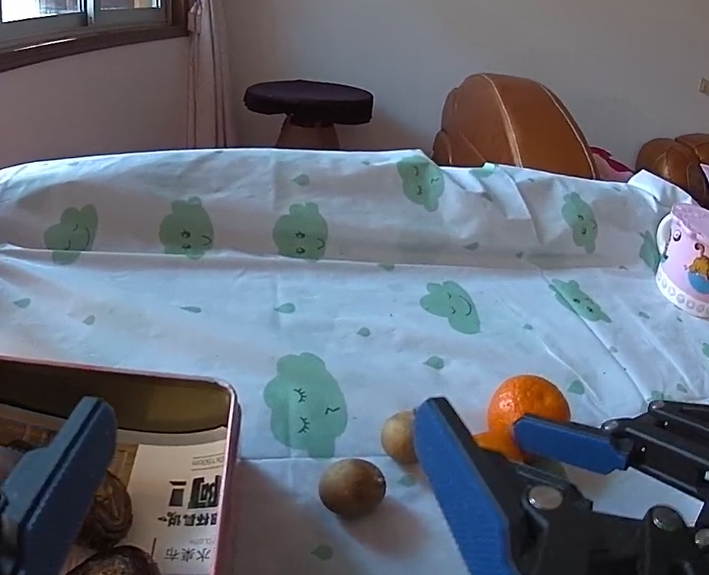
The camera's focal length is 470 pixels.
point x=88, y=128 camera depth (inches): 54.0
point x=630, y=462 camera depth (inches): 6.4
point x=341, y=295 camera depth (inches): 13.0
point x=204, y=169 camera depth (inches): 14.4
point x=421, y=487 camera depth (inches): 8.1
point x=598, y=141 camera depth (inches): 90.1
